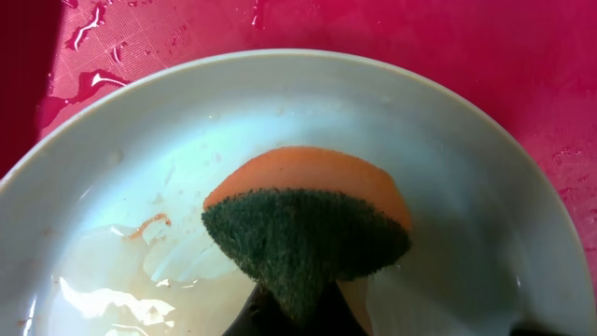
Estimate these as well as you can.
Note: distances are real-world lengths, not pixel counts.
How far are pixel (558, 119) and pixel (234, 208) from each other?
Approximately 115 mm
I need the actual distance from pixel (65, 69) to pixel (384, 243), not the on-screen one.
Approximately 107 mm
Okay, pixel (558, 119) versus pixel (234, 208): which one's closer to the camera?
Pixel (234, 208)
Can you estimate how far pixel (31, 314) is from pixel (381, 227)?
Approximately 113 mm
